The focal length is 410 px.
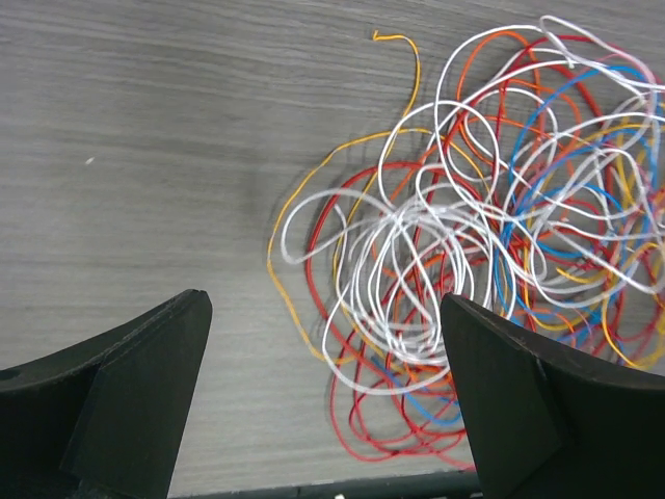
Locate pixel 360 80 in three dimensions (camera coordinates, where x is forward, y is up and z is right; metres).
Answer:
(0.230, 0.097, 0.015)

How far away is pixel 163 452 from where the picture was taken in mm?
108

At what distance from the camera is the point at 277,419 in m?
0.274

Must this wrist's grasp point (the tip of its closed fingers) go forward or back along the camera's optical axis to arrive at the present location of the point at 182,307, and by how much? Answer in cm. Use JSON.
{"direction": "back", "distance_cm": 2.8}

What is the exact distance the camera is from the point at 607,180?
28.3cm

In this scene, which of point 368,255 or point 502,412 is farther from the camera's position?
point 368,255

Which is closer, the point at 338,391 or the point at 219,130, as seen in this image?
the point at 219,130

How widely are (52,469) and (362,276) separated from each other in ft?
0.679

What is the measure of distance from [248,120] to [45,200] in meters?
0.113

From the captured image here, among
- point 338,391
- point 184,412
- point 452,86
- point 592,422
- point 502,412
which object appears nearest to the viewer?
point 592,422

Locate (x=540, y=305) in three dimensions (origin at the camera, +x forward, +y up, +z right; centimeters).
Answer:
(30.0, -3.9, 15.3)

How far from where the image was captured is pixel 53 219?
211 millimetres

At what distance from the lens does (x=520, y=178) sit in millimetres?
253

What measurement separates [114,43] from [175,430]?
0.185 metres

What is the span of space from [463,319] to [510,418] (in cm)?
3.6

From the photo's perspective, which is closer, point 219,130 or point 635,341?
point 219,130

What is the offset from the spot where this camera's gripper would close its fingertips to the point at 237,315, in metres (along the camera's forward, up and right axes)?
(0.099, -0.021, -0.055)

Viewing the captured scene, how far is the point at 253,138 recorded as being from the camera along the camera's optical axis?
8.84 inches

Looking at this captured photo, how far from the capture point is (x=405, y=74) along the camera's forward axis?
0.772 ft

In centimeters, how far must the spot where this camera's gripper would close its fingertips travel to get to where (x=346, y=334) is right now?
12.6

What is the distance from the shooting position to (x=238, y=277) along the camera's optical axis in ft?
0.796

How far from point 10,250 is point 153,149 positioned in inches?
3.55

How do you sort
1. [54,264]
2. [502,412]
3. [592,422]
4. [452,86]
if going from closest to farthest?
[592,422]
[502,412]
[54,264]
[452,86]

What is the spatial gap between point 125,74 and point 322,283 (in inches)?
6.13

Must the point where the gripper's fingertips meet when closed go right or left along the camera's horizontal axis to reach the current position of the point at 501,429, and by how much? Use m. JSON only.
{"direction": "right", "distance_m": 0.044}

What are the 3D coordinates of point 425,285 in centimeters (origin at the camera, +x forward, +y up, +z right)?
(27.1, -2.2, 6.1)

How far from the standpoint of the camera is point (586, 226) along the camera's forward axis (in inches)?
11.49
